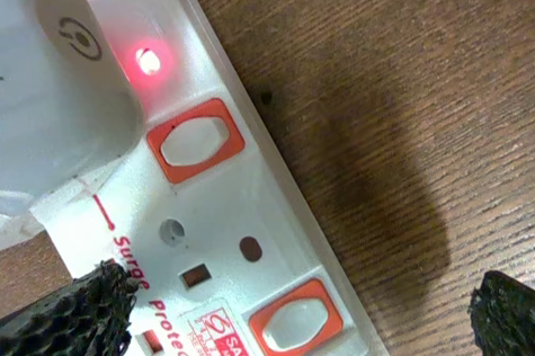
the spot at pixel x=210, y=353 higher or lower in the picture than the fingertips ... lower
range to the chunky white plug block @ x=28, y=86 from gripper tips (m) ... 0.074
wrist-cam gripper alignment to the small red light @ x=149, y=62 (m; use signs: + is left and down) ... +0.041, -0.053
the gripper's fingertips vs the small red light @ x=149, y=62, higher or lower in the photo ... lower
